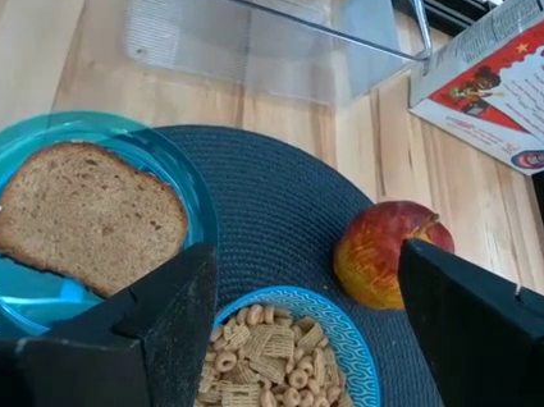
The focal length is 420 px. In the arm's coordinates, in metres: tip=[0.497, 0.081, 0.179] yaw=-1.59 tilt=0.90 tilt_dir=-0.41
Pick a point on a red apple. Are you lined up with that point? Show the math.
Red apple: at (387, 255)
Where the gripper would land if it went straight down: (164, 324)
Error right in the image: about 0.124 m
Error up in the image: about 0.042 m
Image right, in the arm's axes = (cos(yaw), sin(yaw)) = (cos(-1.59), sin(-1.59)) = (-0.019, -1.000)
Image up, in the arm's axes = (-sin(yaw), cos(yaw)) = (1.000, -0.019)
Move = error right * image right + error up * image up = 0.124 * (-0.019, -1.000) + 0.042 * (1.000, -0.019) = (0.040, -0.125) m
Goal = tip + move = (0.497, 0.081) + (0.040, -0.125) = (0.537, -0.044) m
Length of the move = sqrt(0.040^2 + (-0.125)^2) = 0.131 m
Lined up (within 0.02 m)? 0.131 >= 0.02, so no
